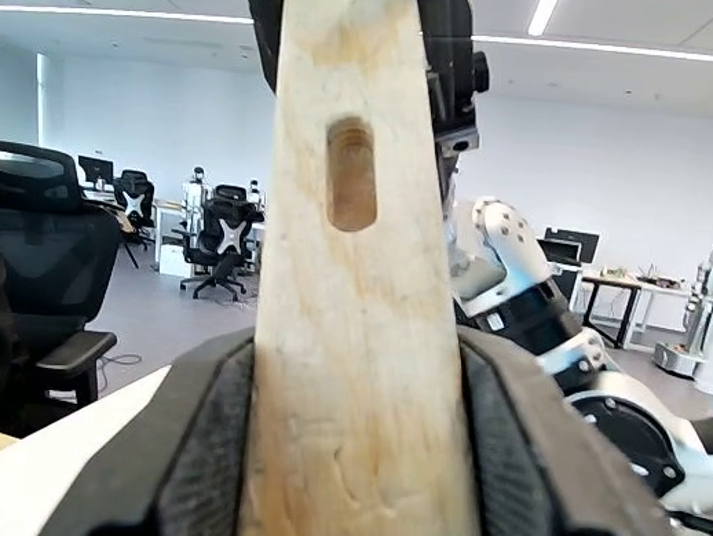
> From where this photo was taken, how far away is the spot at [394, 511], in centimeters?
Roughly 7 centimeters from the viewpoint.
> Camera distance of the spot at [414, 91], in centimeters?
I'd estimate 10 centimeters.
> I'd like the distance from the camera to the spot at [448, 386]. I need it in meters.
I'd say 0.08 meters.
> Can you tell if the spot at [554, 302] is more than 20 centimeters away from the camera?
yes
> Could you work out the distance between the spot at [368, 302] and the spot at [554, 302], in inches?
Best guess: 11 inches.
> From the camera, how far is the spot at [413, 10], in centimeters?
Looks like 11 centimeters.
